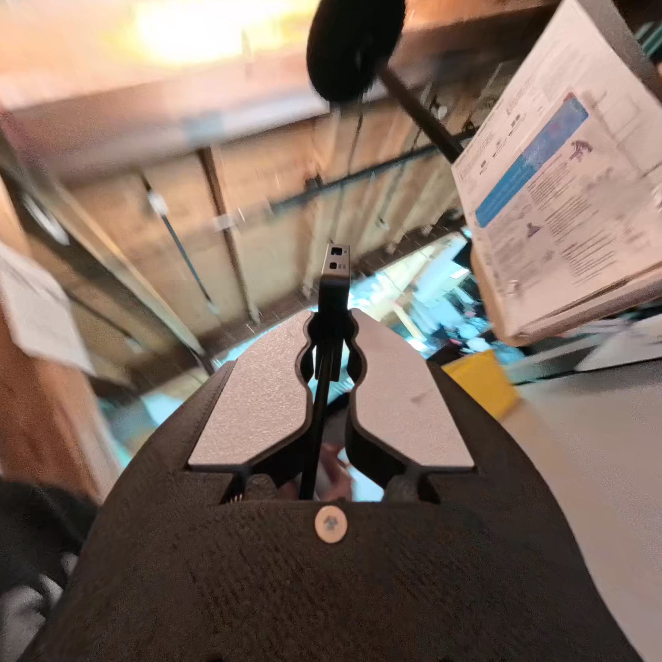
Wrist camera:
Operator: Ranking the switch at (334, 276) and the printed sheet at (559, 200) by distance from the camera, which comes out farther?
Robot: the printed sheet
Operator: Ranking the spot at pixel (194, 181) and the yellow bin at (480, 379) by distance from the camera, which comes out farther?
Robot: the spot at pixel (194, 181)
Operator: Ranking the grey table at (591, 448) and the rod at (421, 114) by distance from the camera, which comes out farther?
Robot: the rod
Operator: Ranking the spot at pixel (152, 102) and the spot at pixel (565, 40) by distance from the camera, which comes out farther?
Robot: the spot at pixel (152, 102)
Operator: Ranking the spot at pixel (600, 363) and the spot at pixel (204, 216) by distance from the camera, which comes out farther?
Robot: the spot at pixel (204, 216)
